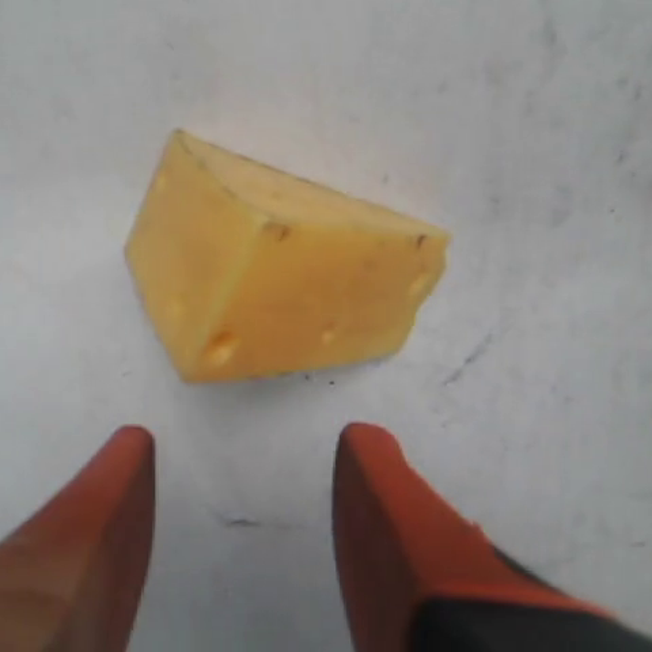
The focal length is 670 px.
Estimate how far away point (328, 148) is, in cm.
15.0
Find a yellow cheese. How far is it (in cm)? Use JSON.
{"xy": [283, 279], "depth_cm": 12.0}
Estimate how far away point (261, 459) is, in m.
0.183
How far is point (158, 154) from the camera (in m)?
0.150
